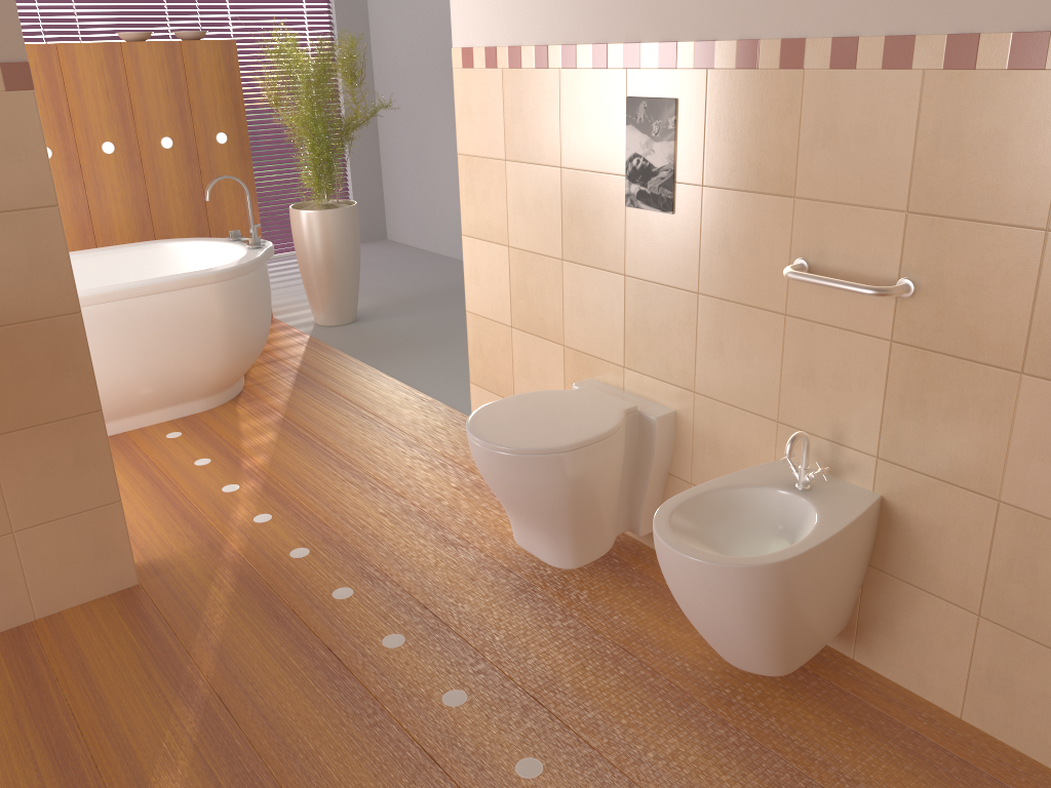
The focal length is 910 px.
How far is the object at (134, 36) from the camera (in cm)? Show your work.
Edge pixels: (117, 35), (152, 35)
True span ≈ 17.0 cm
Span in the image = 152 - 117 = 35 px
Distance = focal length × true span / span in the image = 910 × 17.0 / 35 = 442.0 cm
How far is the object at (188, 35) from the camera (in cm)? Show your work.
Edge pixels: (173, 35), (206, 35)
True span ≈ 16.7 cm
Span in the image = 206 - 173 = 33 px
Distance = focal length × true span / span in the image = 910 × 16.7 / 33 = 460.5 cm
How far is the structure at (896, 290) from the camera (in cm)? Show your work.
Edge pixels: (785, 267), (913, 291)
True span ≈ 27.3 cm
Span in the image = √((913 - 785)² + (291 - 267)²) = 130 px
Distance = focal length × true span / span in the image = 910 × 27.3 / 130 = 191.1 cm
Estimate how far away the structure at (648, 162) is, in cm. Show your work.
Edge pixels: (651, 97), (648, 209)
True span ≈ 28.2 cm
Span in the image = √((651 - 648)² + (209 - 97)²) = 112 px
Distance = focal length × true span / span in the image = 910 × 28.2 / 112 = 229.1 cm
